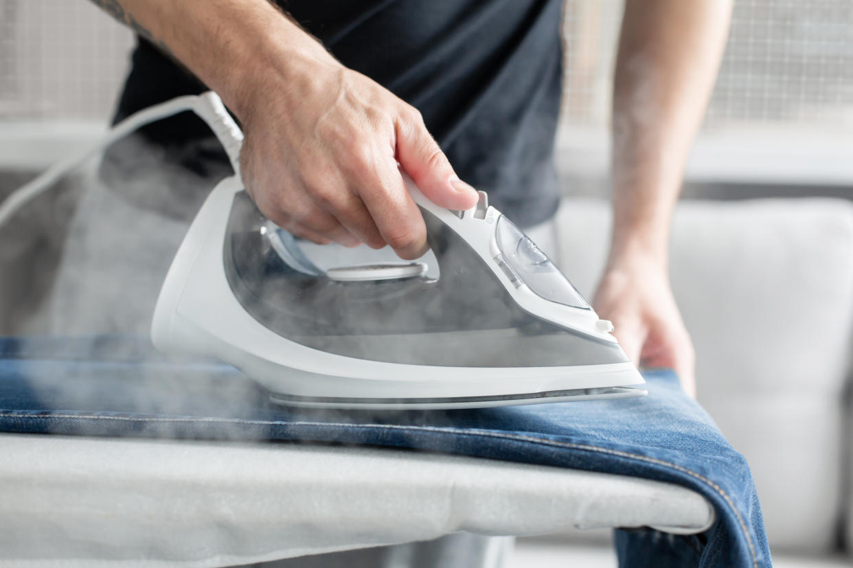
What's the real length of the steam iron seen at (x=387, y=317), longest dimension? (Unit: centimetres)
My estimate is 27.7 cm.
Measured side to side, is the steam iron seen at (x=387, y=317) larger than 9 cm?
Yes.
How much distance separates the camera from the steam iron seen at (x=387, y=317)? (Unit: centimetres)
61.3 cm from the camera.
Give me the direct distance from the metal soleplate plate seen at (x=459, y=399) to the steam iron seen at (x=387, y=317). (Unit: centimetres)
Looks like 7.3 cm.
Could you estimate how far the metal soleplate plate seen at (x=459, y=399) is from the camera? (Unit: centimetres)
I'd say 57.8 cm.
